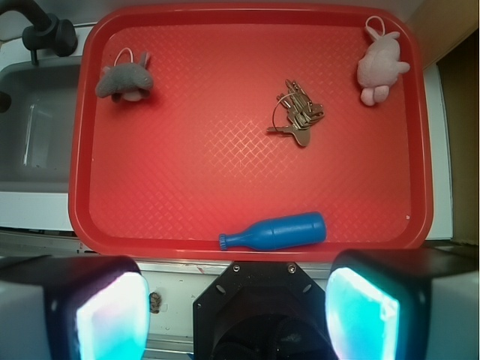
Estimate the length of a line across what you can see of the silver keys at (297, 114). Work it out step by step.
Real size ≈ 5.0 cm
Opposite edges: (276, 104), (315, 123)
Apparent size = √((315 - 276)² + (123 - 104)²) = 43 px
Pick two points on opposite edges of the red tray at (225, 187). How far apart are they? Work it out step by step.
Real size ≈ 40.9 cm
Opposite edges: (74, 129), (428, 133)
Apparent size = √((428 - 74)² + (133 - 129)²) = 354 px
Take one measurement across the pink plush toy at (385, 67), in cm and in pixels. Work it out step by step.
Real size ≈ 5.3 cm
Opposite edges: (359, 62), (407, 71)
Apparent size = √((407 - 359)² + (71 - 62)²) = 49 px
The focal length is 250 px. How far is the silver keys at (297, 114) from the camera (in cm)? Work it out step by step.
Depth = focal length × real size / apparent size = 250 × 5.0 / 43 = 29.1 cm
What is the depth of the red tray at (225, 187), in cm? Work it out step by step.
Depth = focal length × real size / apparent size = 250 × 40.9 / 354 = 28.9 cm
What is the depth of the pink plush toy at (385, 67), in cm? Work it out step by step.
Depth = focal length × real size / apparent size = 250 × 5.3 / 49 = 27.0 cm
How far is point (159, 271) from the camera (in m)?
0.279
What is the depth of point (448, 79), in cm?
27.8
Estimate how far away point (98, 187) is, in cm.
28.6
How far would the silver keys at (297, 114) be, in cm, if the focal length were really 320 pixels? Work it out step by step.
Depth = focal length × real size / apparent size = 320 × 5.0 / 43 = 37.2 cm
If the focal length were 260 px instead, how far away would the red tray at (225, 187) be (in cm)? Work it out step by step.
Depth = focal length × real size / apparent size = 260 × 40.9 / 354 = 30.0 cm
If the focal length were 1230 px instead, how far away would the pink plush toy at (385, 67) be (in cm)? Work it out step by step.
Depth = focal length × real size / apparent size = 1230 × 5.3 / 49 = 133.0 cm
